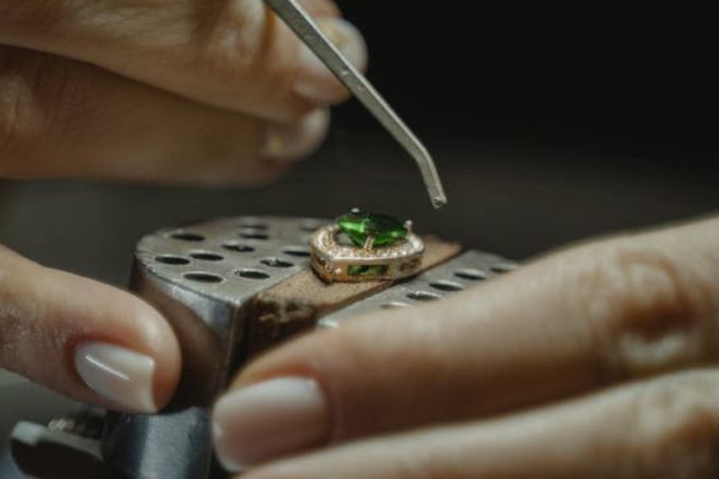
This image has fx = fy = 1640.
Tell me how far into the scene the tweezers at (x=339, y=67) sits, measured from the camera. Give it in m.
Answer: 0.208m.
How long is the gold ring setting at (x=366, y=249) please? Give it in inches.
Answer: 0.5in.
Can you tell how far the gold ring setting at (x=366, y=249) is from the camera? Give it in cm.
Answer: 19.7cm.
